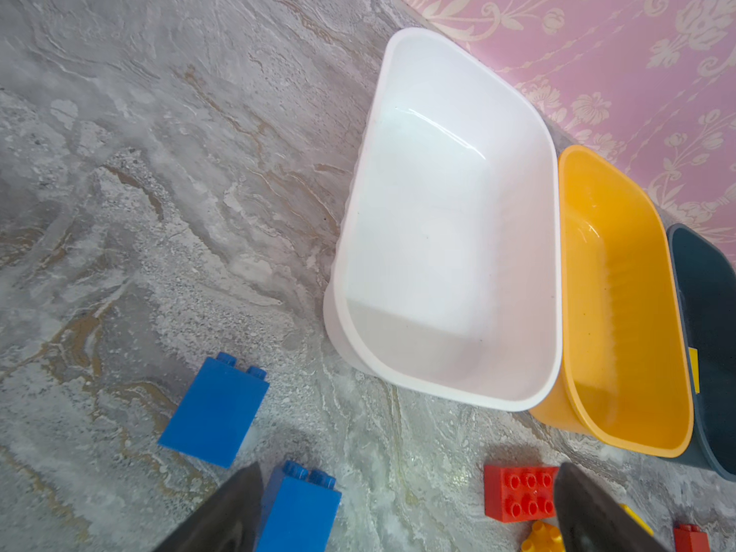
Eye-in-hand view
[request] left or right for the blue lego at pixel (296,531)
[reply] left
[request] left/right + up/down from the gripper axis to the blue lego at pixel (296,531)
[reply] left by 52 millimetres / down by 81 millimetres
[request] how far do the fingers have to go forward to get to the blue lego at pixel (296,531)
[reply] 35 millimetres
